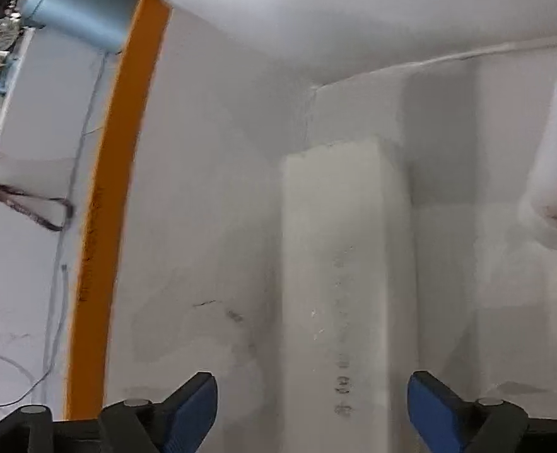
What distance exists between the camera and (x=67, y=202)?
1431mm

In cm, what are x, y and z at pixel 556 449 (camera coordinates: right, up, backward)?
(5.8, -4.6, -7.8)

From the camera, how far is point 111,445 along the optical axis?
0.261 ft

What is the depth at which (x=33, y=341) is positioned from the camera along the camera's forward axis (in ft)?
4.408

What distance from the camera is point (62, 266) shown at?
1384 mm

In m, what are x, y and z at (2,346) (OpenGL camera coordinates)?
(-0.873, -0.351, -1.265)

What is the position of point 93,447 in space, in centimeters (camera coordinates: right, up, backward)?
(-4.0, -4.5, -8.7)

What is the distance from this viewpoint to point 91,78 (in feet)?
4.877

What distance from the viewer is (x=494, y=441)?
7.5 centimetres

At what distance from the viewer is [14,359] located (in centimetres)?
129.3

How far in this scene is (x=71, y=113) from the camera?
1444 mm

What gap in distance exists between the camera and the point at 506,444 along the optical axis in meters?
0.074
